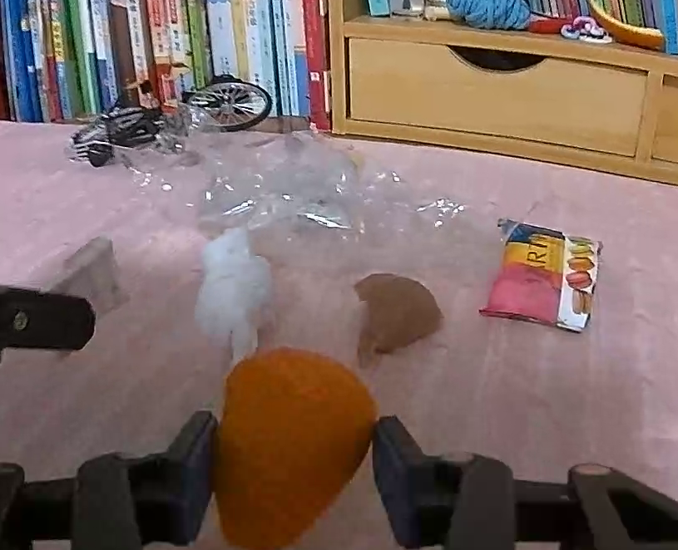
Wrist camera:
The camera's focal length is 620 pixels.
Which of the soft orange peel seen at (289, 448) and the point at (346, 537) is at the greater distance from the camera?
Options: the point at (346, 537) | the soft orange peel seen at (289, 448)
the point at (346, 537)

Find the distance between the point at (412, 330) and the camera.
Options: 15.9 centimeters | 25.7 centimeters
25.7 centimeters

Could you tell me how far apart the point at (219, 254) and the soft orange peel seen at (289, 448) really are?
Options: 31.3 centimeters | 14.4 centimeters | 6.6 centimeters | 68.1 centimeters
14.4 centimeters

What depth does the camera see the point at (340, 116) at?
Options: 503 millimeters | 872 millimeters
503 millimeters

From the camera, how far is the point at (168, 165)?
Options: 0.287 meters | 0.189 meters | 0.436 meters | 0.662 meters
0.436 meters

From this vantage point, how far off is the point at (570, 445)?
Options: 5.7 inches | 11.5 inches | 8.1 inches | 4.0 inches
8.1 inches

